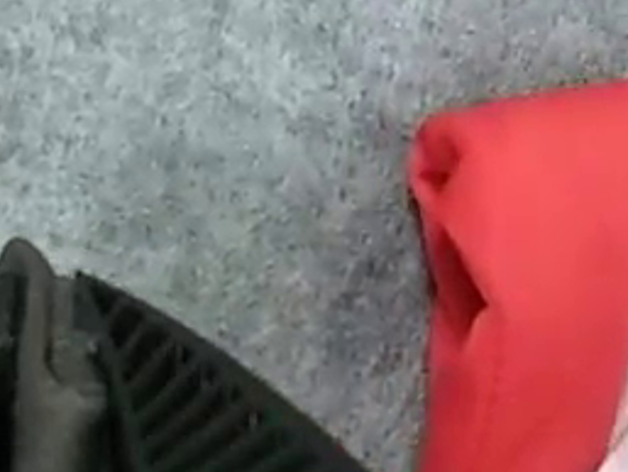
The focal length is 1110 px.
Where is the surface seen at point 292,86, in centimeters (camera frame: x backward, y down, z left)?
(-16.8, -2.3, 0.3)

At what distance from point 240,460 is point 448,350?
7.2 cm

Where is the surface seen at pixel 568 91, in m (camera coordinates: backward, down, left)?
(-0.167, -0.021, -0.036)

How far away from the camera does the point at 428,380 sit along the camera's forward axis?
17.9cm

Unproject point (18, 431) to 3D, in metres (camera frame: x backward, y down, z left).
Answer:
(-0.122, 0.022, 0.033)

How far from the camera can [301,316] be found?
173mm

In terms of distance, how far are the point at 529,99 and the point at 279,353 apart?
52 mm

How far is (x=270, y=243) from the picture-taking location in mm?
170

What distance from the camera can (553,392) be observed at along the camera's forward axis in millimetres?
153

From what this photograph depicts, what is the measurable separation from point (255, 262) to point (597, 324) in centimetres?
4.8

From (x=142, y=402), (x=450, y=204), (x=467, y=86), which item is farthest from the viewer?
(x=467, y=86)

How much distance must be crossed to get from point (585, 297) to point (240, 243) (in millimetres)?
49

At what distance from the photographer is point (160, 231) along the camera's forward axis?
165 millimetres

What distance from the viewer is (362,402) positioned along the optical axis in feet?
0.59

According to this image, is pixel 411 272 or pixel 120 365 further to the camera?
pixel 411 272

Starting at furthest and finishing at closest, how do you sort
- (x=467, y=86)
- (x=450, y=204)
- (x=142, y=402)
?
(x=467, y=86)
(x=450, y=204)
(x=142, y=402)

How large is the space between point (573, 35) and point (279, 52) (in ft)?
0.16

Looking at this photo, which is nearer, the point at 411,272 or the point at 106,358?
the point at 106,358

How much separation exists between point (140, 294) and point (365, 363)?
38mm

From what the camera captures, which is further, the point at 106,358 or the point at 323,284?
the point at 323,284

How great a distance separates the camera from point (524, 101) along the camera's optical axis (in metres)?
0.16

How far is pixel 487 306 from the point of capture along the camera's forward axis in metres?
0.15

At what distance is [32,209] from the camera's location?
0.16 meters
